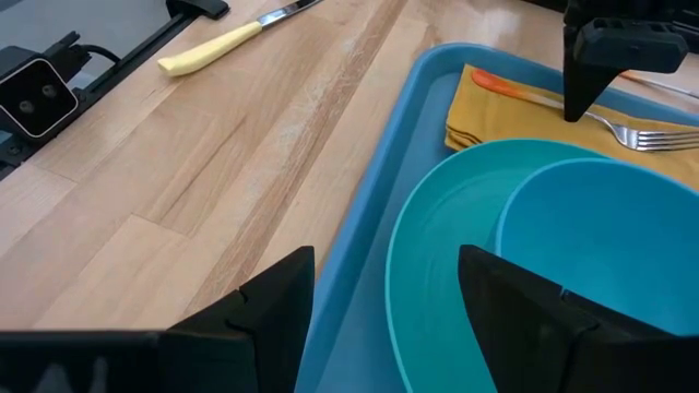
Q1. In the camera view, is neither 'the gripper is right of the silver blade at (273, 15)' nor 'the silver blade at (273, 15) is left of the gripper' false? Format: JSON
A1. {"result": "yes"}

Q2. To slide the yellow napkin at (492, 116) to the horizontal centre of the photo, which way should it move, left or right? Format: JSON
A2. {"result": "left"}

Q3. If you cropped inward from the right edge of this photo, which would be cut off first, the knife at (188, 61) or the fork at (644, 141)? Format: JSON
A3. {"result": "the fork"}

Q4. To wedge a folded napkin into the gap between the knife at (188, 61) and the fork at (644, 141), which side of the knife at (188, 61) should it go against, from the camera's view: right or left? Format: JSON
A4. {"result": "right"}

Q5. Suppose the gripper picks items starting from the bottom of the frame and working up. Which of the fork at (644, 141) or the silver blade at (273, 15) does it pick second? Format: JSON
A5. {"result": "the silver blade"}

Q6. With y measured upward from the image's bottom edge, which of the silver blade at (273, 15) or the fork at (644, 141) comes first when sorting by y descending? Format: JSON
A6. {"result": "the silver blade"}

